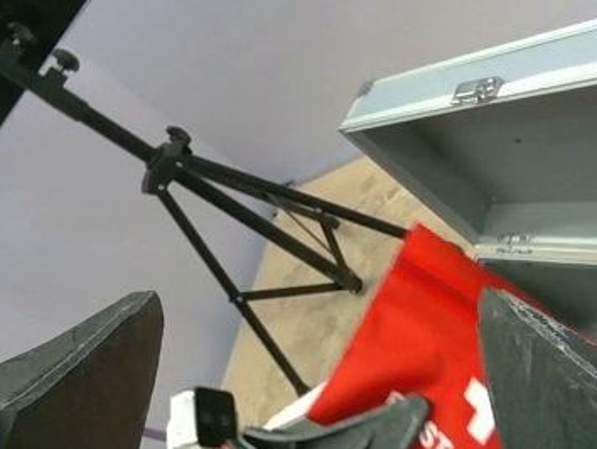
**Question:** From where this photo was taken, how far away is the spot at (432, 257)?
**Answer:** around 0.380 meters

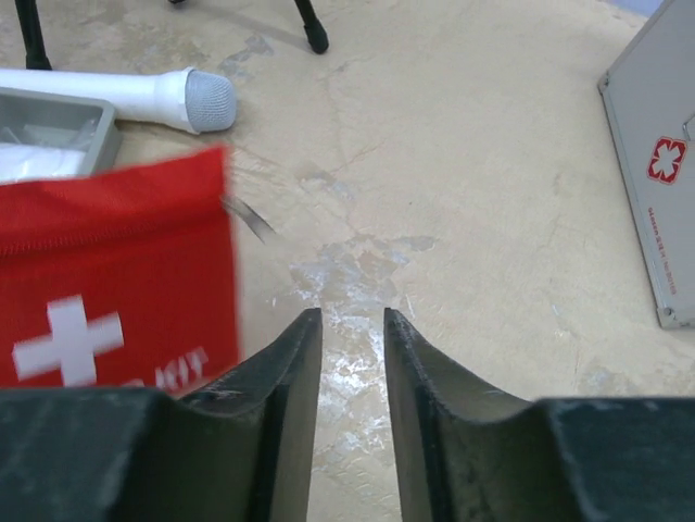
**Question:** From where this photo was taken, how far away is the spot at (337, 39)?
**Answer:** around 0.411 meters

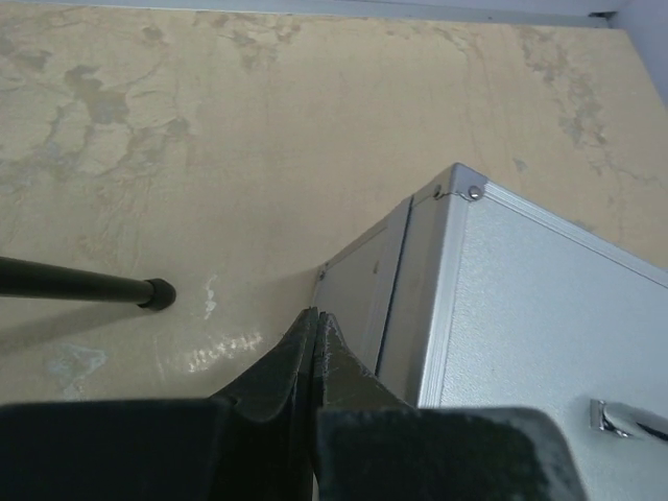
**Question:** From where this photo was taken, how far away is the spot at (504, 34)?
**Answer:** around 0.475 meters

